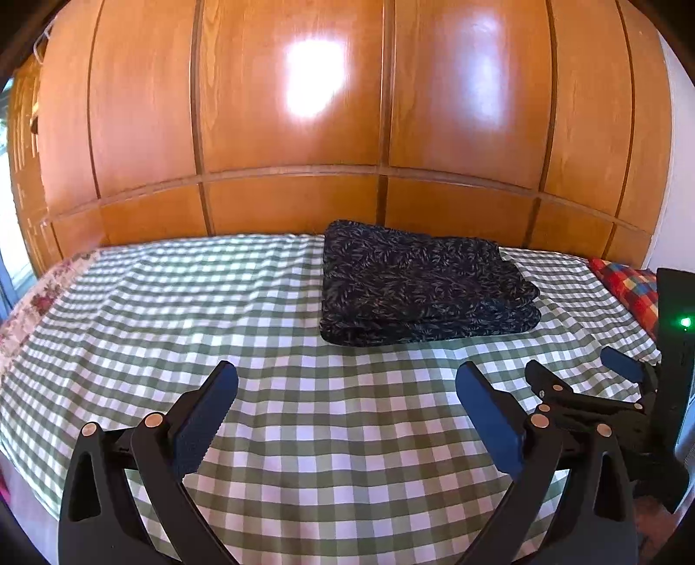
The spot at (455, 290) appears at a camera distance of 33.2cm.
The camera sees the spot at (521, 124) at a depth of 42.3cm.
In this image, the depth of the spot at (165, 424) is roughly 6.4cm.
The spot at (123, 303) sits 35.7cm from the camera.
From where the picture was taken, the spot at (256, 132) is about 45.0cm away.
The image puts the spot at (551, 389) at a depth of 11.7cm.
